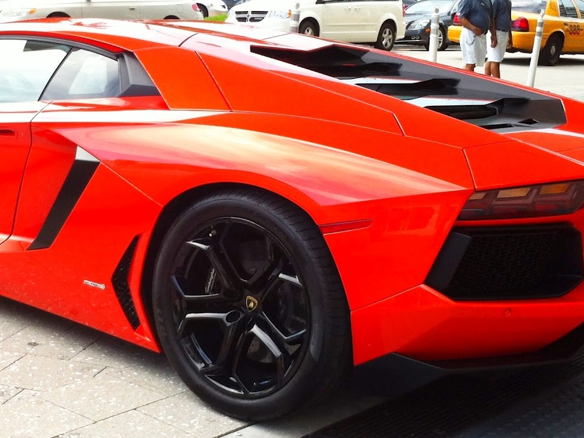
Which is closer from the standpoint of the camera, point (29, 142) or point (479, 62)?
point (29, 142)

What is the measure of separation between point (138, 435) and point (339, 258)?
775 mm

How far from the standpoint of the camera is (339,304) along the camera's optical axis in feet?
8.91

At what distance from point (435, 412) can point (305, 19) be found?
18.3 meters

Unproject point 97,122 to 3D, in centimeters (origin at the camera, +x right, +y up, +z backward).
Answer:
(-61, 31, -325)

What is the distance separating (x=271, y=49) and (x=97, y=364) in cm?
122

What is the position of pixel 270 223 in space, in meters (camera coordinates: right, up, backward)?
(-0.06, -0.01, -2.78)

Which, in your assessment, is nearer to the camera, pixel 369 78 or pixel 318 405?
pixel 318 405

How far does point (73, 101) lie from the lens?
341 centimetres

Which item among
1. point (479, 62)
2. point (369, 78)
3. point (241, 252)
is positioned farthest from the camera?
point (479, 62)

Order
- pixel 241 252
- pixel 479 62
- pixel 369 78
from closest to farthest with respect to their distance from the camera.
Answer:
1. pixel 241 252
2. pixel 369 78
3. pixel 479 62

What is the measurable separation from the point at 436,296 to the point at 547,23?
18245 millimetres

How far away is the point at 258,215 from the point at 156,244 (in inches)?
17.8

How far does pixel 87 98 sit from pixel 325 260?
1.14 m

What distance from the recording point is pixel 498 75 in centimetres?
1404

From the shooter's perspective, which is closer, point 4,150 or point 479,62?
point 4,150

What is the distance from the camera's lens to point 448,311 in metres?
2.62

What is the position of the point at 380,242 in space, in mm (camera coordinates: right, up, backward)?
(223, -59, -2638)

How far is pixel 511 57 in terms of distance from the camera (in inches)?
857

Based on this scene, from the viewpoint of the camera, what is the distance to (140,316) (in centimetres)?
319

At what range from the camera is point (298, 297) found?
9.39 ft

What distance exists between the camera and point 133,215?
3094mm

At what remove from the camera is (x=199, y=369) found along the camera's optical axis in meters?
3.04
